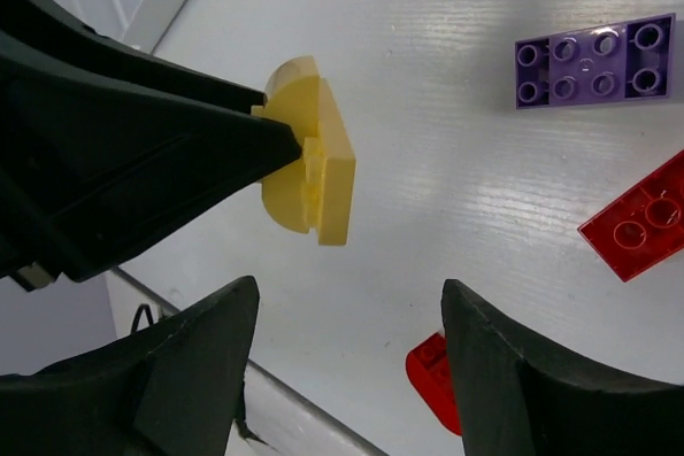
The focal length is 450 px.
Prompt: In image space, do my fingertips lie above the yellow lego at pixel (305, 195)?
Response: no

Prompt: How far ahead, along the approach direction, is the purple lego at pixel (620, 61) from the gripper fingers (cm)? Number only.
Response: 9.0

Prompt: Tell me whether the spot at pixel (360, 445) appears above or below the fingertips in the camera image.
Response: below

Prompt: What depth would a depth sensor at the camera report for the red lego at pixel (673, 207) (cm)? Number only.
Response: 18.4

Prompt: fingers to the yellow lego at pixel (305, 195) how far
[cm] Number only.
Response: 3.7

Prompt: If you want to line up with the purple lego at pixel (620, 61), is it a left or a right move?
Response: right

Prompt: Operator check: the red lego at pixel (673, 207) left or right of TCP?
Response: right

